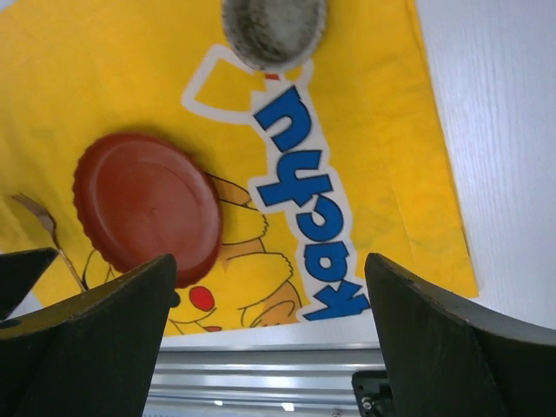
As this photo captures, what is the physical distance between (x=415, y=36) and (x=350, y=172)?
4.34 inches

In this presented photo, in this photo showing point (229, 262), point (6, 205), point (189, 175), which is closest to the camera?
point (189, 175)

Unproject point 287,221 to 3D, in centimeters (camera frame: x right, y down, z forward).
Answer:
(0.9, 0.9, 32.6)

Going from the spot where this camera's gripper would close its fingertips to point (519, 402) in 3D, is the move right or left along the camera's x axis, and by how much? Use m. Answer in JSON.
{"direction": "right", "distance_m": 0.047}

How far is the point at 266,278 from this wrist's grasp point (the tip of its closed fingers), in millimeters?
218

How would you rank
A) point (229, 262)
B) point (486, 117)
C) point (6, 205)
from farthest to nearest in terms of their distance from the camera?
point (6, 205) → point (229, 262) → point (486, 117)

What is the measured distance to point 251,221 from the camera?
335mm

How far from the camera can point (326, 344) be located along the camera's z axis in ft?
1.247

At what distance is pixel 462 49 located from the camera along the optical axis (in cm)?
23.7

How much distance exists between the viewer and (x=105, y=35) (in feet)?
0.977

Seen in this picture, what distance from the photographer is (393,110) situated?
0.262 meters

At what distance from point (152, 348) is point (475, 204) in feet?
0.867

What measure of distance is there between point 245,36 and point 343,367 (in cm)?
35.1

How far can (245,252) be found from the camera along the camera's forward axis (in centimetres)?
35.3

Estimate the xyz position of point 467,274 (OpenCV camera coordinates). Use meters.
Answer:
(0.169, 0.056, 0.300)

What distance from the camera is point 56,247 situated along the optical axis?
1.402 feet

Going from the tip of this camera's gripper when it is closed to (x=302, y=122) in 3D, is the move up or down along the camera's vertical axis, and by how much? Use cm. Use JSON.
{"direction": "up", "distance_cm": 9.4}

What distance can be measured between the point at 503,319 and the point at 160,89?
30.8 cm

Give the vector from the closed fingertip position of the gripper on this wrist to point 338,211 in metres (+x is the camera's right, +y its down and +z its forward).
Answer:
(0.058, -0.020, 0.159)

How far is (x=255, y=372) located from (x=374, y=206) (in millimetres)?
271

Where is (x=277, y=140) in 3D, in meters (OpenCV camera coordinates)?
(0.000, -0.062, 0.295)

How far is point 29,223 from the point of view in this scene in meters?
0.422

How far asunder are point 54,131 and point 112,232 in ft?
0.401

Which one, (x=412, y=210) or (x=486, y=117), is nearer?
(x=486, y=117)

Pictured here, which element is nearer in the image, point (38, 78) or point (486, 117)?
point (486, 117)

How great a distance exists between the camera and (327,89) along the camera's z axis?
10.56 inches

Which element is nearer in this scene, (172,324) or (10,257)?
(10,257)
